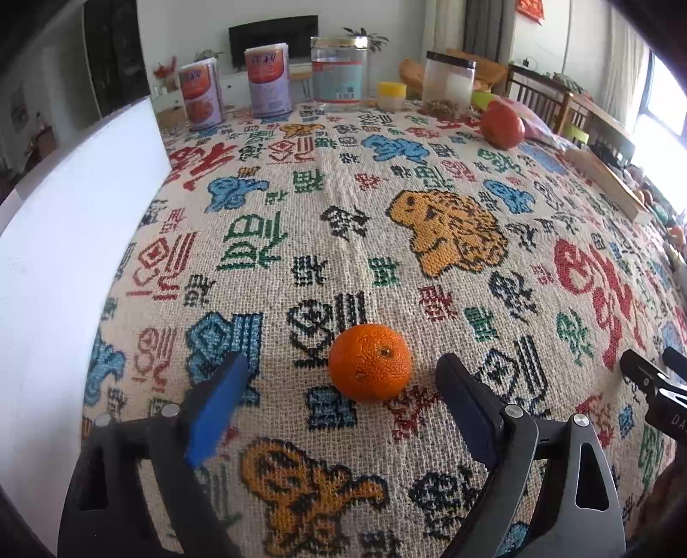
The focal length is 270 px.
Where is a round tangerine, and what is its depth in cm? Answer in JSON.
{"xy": [370, 361], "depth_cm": 9.3}
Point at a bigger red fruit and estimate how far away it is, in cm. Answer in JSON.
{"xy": [502, 126], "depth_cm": 25.6}
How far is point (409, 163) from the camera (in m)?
0.23
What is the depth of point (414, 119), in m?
0.33
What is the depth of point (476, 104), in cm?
35.7
